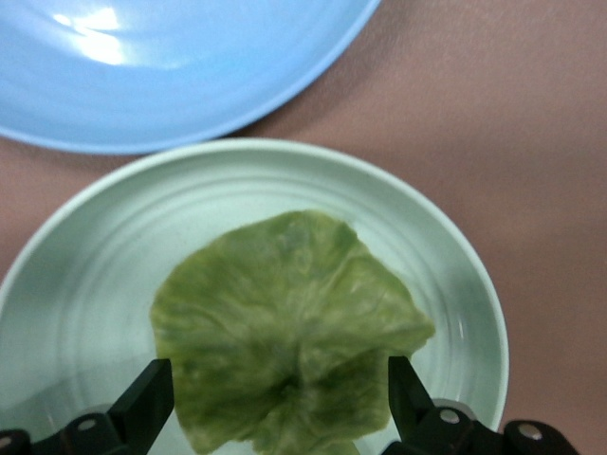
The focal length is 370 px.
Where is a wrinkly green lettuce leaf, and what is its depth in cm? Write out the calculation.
Position in the image: (285, 327)
Edges: (173, 380), (413, 302)
Size in the image = √((413 - 173)² + (380 - 302)²) = 252 px
Physical size ≈ 10.1 cm
Distance from the camera = focal length · physical size / size in the image = 370 · 10.1 / 252 = 14.8 cm
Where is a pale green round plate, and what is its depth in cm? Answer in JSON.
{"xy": [85, 275], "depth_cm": 13.8}
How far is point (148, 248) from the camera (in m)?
0.143
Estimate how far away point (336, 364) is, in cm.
14.7
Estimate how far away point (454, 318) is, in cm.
15.2
